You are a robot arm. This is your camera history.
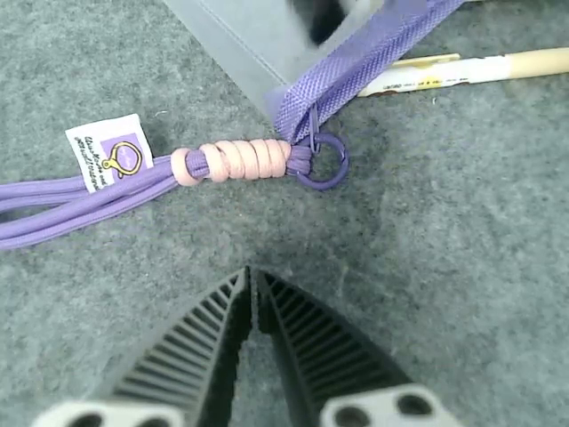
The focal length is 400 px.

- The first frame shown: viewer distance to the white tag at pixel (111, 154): 15.8 centimeters
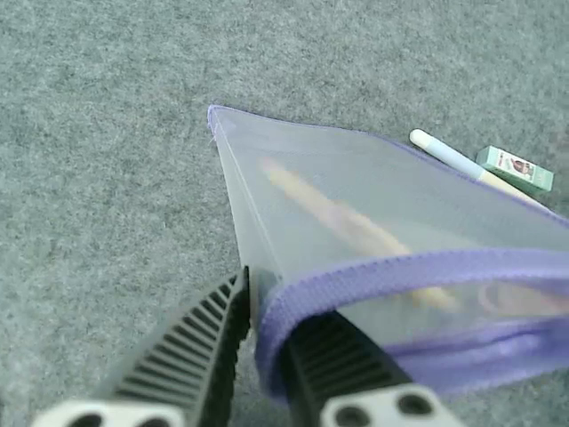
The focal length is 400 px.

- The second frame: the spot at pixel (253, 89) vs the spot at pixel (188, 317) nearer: the spot at pixel (188, 317)
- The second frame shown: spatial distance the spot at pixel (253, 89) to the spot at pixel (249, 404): 21.7 centimeters
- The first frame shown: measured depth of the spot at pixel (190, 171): 15.2 centimeters
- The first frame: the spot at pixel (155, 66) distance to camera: 18.3 centimeters
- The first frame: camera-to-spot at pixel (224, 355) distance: 9.2 centimeters
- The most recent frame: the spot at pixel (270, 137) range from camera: 26.4 centimeters
